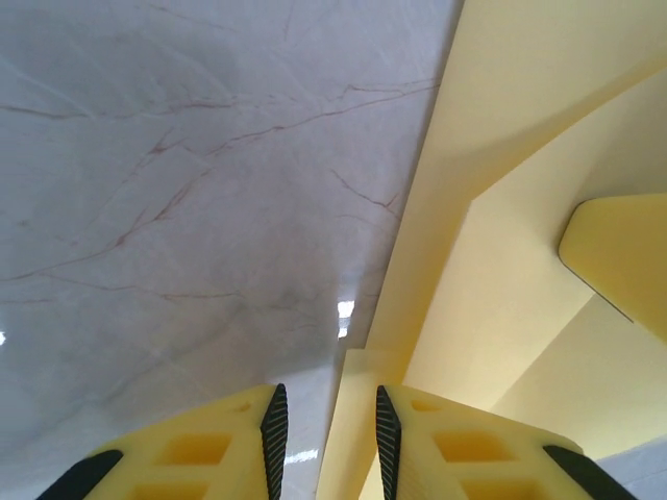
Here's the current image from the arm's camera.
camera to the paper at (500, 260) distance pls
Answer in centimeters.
11.2 cm
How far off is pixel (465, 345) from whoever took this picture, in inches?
4.7 in
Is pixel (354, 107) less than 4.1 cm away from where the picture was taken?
no
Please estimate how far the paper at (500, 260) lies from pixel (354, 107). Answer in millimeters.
59 mm
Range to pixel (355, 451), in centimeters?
11.7 cm
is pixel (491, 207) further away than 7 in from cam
no
